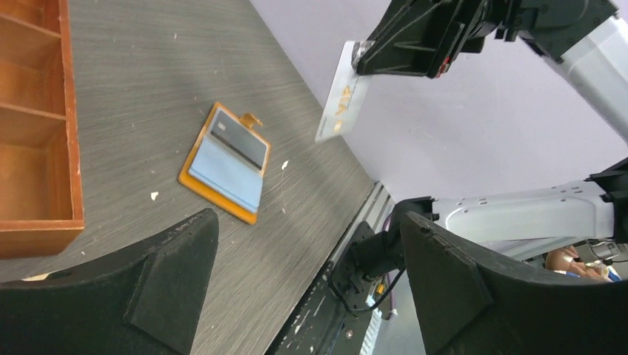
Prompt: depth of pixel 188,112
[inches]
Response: 15.9 inches.

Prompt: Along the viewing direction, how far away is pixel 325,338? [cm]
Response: 38.9 centimeters.

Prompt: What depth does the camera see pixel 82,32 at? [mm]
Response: 339 millimeters.

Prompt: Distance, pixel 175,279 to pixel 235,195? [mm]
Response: 285 millimeters.

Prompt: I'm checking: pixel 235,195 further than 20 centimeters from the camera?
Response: Yes.

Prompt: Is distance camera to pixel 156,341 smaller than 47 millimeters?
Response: No.

